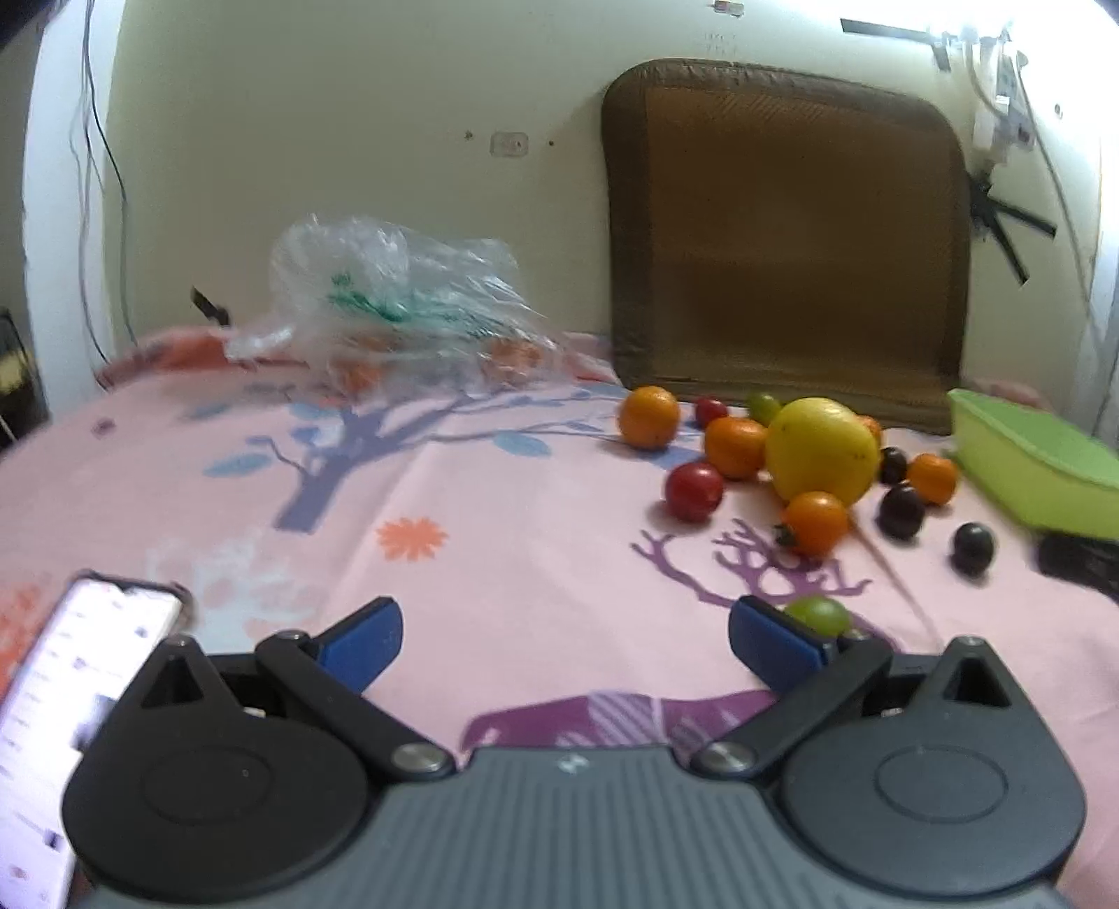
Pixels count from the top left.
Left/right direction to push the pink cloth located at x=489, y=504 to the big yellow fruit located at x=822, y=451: right.
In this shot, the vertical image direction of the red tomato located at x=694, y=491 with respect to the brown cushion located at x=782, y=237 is down.
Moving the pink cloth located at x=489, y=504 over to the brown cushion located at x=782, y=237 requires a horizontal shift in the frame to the right.
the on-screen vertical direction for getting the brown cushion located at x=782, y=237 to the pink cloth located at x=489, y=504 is down
